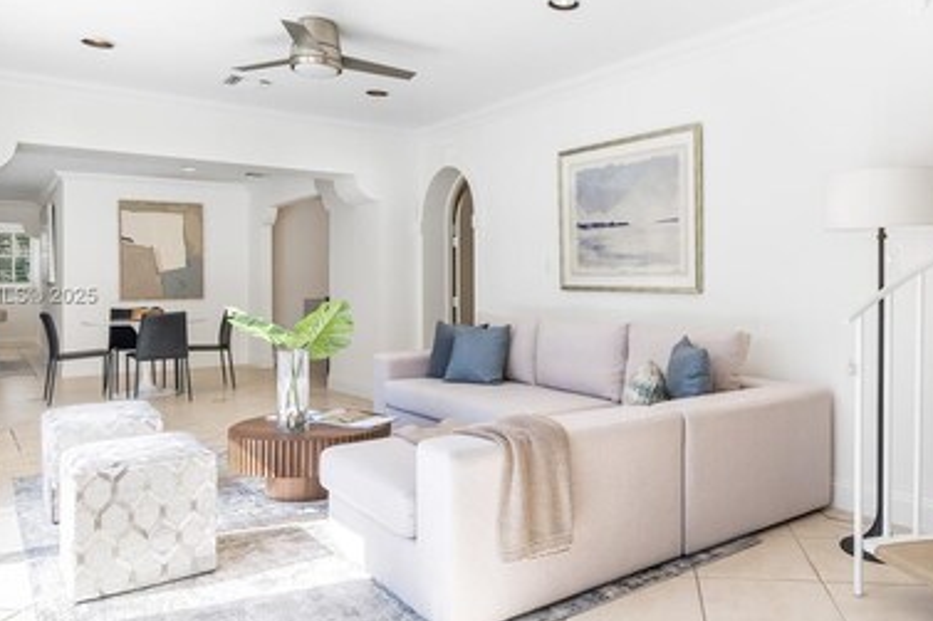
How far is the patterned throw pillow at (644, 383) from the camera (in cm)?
368.9
